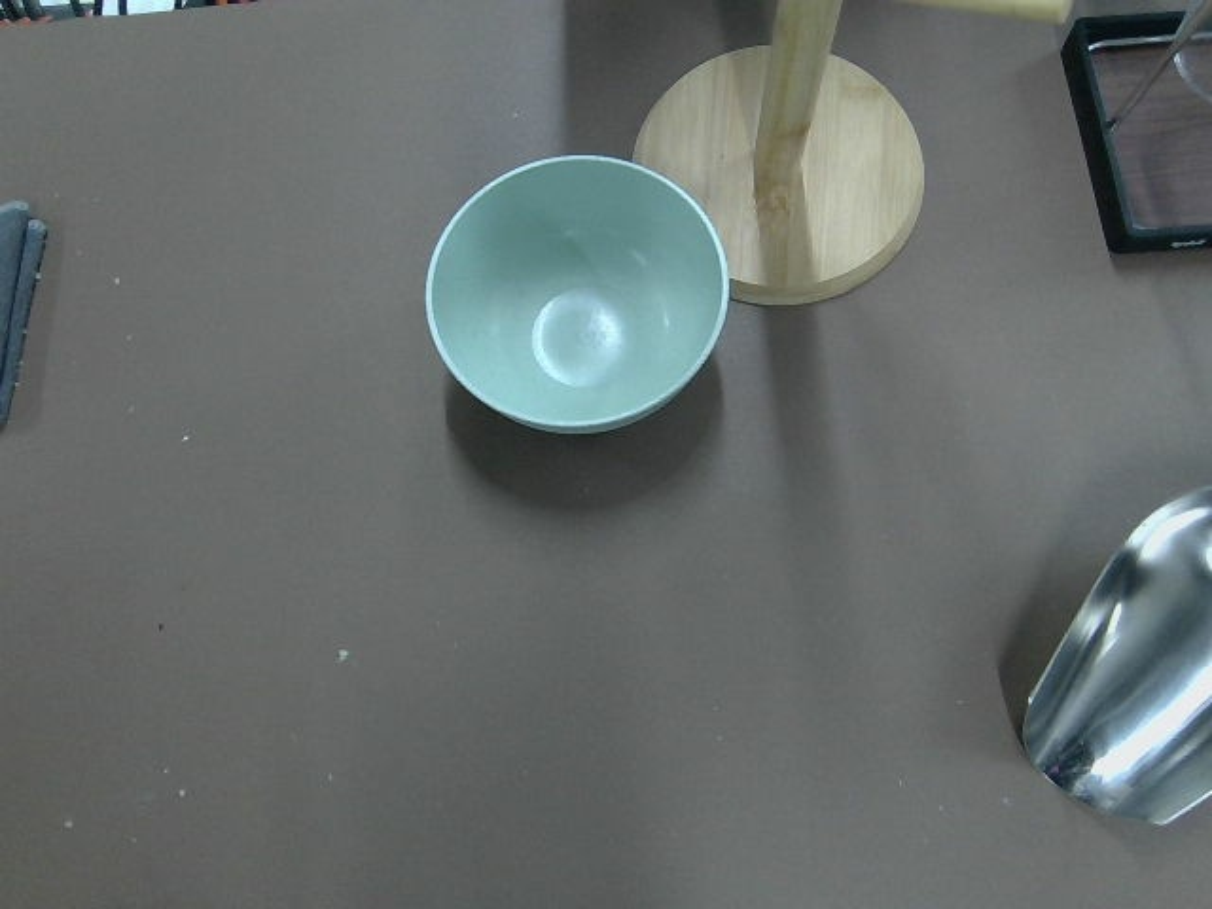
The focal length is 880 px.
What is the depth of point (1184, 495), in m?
0.37
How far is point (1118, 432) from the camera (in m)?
0.41
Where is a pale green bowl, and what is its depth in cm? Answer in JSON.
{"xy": [489, 247], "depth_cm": 41.3}
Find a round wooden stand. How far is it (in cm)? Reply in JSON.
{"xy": [843, 160], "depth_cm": 44.9}
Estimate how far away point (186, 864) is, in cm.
37.8
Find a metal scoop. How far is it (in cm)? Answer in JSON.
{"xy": [1127, 692], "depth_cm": 35.6}
